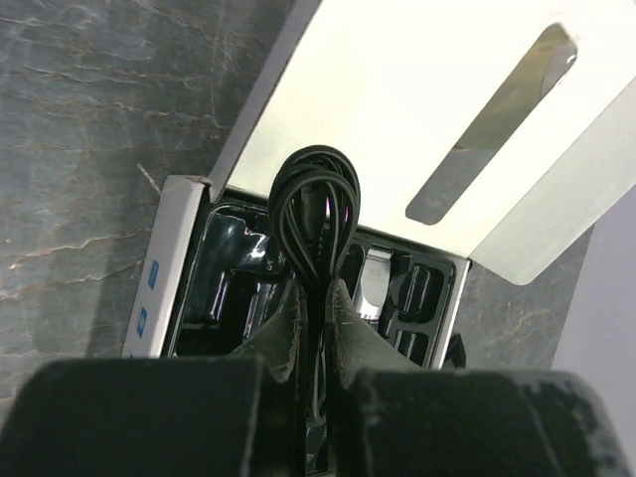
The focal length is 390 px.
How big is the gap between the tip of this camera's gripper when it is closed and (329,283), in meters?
0.016

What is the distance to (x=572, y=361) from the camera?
0.706m

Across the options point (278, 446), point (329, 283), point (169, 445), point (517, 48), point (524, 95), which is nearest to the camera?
point (169, 445)

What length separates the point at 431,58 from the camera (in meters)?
0.203

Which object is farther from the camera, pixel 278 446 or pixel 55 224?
pixel 55 224

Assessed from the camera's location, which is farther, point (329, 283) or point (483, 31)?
point (483, 31)

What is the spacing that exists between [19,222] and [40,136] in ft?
0.156

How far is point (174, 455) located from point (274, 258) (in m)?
0.254

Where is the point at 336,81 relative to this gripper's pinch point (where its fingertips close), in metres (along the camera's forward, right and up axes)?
(0.039, 0.008, 0.095)

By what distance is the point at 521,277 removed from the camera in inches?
13.01

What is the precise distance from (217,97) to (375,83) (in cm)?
11.7

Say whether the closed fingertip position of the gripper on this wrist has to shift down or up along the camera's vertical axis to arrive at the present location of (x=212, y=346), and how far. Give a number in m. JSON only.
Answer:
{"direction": "down", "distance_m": 0.051}

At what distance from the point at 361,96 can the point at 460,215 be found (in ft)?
0.518

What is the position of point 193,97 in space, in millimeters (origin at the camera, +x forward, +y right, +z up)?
(251, -84, 92)

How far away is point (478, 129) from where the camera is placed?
259 mm

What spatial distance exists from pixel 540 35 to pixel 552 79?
0.042m

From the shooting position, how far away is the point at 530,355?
641mm

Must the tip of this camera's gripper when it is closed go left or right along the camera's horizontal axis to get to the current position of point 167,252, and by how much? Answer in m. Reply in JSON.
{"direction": "left", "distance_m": 0.083}

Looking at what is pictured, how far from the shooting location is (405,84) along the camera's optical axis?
207 mm

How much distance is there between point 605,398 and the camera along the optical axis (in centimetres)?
66.4

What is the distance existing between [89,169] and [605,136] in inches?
14.15

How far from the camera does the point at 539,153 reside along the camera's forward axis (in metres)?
0.303

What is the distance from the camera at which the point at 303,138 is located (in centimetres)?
20.5

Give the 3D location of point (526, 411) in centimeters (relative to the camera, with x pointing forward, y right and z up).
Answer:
(3.1, 1.6, -1.4)

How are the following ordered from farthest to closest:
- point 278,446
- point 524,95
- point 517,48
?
point 524,95 → point 517,48 → point 278,446

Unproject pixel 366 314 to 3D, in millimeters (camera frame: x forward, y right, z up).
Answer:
(313, 34, -60)

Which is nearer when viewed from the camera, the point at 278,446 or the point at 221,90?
the point at 278,446
